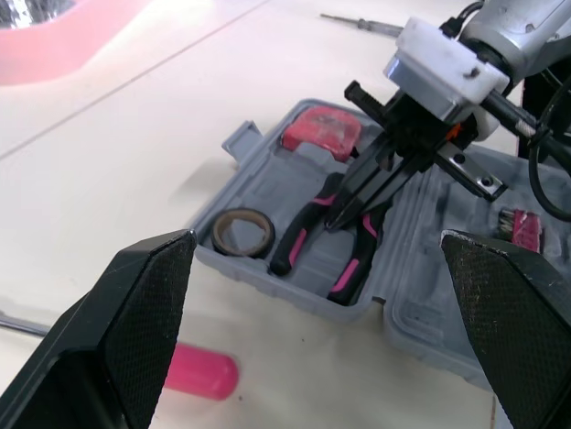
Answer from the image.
What's the additional depth of pixel x=66, y=32 compared with pixel x=555, y=185?
Options: 94 mm | 190 mm
94 mm
Which is nearer to us in this shot, pixel x=75, y=106 or pixel x=245, y=169?
Options: pixel x=245, y=169 | pixel x=75, y=106
pixel x=245, y=169
Depth of pixel x=201, y=416 from the viewer?
Options: 312 mm | 178 mm
178 mm
